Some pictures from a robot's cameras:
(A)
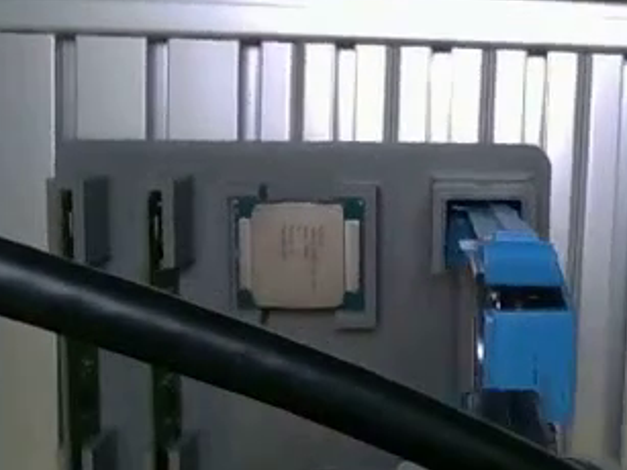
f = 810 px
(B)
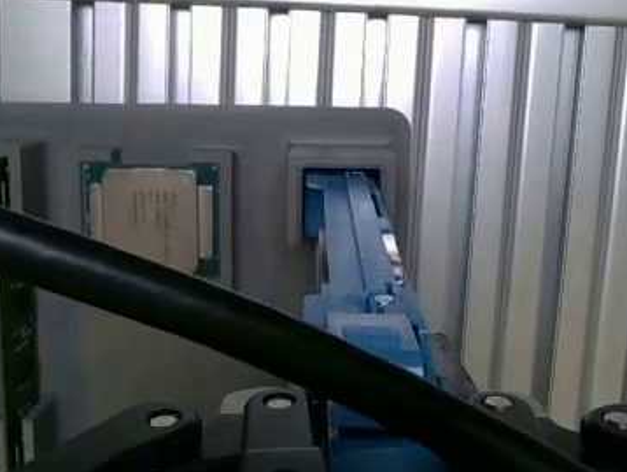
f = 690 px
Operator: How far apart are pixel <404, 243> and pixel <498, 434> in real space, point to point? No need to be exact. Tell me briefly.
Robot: I get 20 cm.
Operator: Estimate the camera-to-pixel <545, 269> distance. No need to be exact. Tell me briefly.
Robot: 29 cm from the camera.
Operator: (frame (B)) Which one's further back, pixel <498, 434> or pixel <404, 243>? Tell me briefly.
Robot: I think pixel <404, 243>.
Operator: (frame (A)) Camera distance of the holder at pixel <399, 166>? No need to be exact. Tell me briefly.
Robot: It's 33 cm away.
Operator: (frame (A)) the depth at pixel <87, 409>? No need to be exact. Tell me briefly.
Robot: About 35 cm.
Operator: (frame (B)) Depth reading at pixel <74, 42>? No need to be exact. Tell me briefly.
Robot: Close to 28 cm.
